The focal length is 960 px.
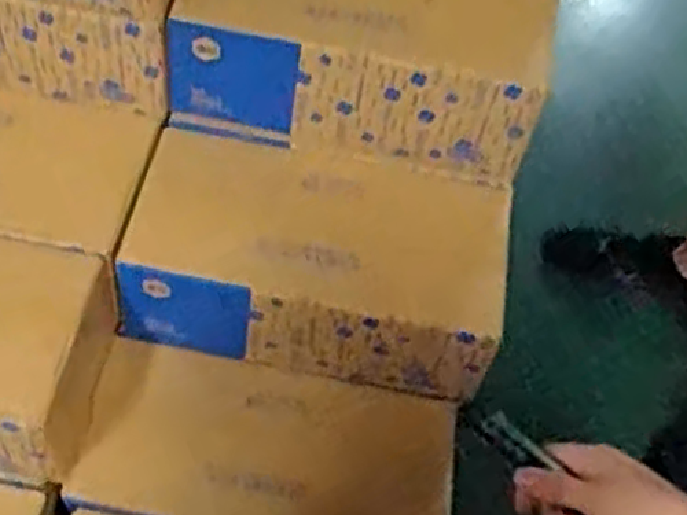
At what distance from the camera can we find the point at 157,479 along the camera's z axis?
2.638 feet

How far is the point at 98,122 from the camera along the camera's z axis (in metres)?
0.88

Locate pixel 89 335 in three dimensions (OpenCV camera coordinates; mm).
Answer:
(-226, 70, 848)

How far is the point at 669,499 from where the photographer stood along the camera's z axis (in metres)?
0.67

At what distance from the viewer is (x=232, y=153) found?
0.87 m

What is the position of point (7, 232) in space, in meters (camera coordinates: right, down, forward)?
(-0.289, -0.021, 0.810)

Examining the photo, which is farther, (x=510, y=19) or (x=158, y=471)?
(x=510, y=19)

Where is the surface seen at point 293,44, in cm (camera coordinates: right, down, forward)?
(-4.2, -17.7, 79.5)

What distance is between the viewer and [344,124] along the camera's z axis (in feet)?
2.85

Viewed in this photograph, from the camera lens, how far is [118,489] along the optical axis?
80.0 centimetres

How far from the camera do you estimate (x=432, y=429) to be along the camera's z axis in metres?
0.83

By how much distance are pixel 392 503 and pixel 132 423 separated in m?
0.23

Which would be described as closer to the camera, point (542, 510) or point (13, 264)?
point (542, 510)

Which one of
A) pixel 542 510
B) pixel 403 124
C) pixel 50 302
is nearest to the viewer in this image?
pixel 542 510

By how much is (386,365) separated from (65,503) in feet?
0.96

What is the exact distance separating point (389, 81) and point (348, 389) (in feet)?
0.88

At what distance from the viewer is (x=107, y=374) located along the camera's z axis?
2.796 feet

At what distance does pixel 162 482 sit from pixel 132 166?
0.954ft

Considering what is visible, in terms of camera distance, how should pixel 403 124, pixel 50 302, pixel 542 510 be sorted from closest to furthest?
1. pixel 542 510
2. pixel 50 302
3. pixel 403 124

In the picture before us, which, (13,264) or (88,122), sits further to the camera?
(88,122)

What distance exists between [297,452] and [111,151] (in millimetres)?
326

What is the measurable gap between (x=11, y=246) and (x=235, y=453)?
26.0cm

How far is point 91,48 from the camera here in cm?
83.1
